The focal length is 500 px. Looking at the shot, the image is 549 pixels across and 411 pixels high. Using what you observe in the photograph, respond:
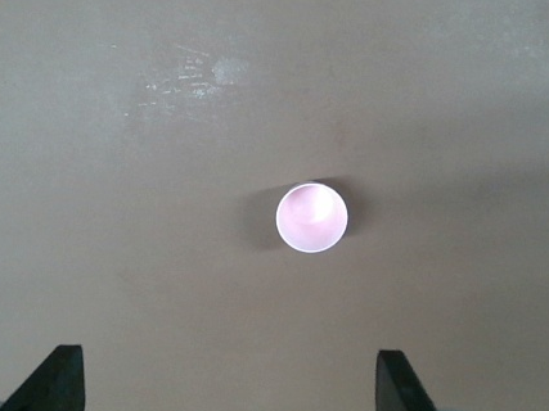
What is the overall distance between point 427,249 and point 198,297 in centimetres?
29.9

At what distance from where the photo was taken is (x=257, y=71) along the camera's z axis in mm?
591

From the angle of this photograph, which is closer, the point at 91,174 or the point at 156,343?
the point at 91,174

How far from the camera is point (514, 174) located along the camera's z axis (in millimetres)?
611

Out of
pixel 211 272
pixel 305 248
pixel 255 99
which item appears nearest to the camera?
pixel 305 248

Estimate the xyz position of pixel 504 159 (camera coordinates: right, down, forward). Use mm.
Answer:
(279, -56, 608)

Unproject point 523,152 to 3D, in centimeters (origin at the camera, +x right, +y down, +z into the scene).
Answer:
(30.2, -6.5, 60.5)

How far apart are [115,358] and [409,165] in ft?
1.517

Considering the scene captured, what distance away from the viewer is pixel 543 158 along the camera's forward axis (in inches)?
23.87

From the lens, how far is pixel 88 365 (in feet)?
2.211

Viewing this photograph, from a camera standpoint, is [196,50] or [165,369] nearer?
[196,50]

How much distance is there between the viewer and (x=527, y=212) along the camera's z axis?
2.036 feet

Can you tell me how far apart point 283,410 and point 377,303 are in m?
0.196

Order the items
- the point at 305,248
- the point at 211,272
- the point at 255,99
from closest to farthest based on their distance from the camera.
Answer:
the point at 305,248 → the point at 255,99 → the point at 211,272

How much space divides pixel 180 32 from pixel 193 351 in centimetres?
40.9

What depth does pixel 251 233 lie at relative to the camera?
632 mm

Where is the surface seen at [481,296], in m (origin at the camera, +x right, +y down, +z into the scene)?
(0.264, 0.115, 0.644)

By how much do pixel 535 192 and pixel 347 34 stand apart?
0.300 meters

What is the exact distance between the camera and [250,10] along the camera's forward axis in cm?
57.6

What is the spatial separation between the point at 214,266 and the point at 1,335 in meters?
0.308

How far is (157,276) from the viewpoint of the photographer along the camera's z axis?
646 mm

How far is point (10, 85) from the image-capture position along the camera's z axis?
59.8 centimetres
